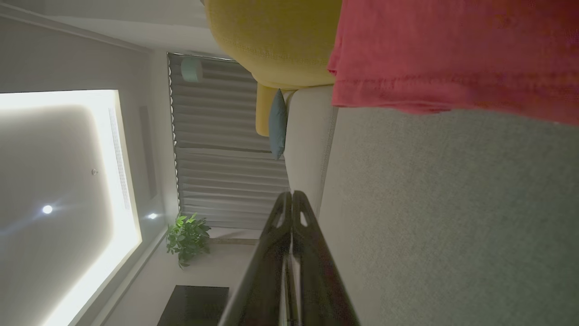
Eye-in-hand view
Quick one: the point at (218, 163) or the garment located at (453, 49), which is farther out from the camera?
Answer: the point at (218, 163)
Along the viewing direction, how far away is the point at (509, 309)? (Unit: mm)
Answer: roughly 111 mm
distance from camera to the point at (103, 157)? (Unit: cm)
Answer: roughly 253.9 cm
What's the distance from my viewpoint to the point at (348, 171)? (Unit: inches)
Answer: roughly 12.3 in
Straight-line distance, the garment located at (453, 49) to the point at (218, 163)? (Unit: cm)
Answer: roughly 411.9 cm
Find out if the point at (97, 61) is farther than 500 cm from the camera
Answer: no
